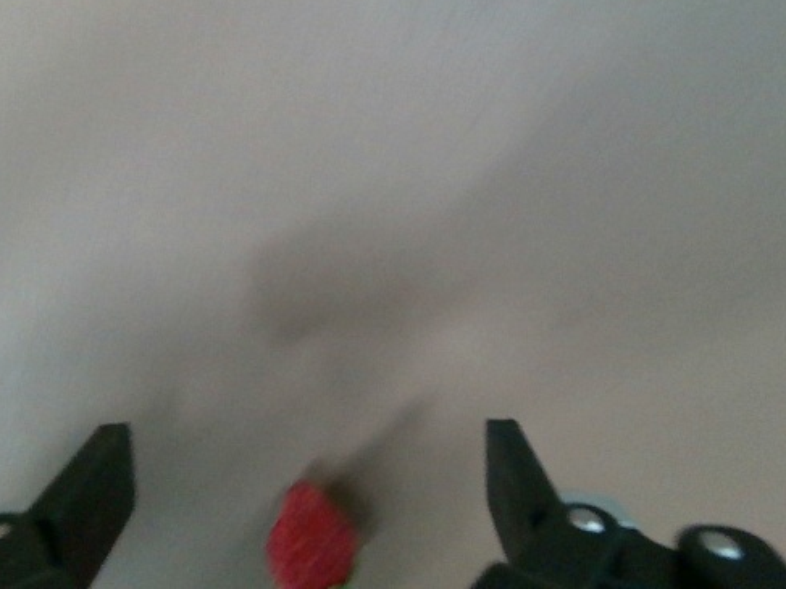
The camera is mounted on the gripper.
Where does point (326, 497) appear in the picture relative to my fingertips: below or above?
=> Point (326, 497) appears below the fingertips in the picture.
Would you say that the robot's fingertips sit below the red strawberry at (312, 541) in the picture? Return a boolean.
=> False.
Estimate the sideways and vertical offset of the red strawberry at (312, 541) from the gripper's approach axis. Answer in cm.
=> Go 0.2 cm to the left and 5.9 cm down.
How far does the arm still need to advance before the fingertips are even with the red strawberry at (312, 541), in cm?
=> The red strawberry at (312, 541): 3.9 cm.
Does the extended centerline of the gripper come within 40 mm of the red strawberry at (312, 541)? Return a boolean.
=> False
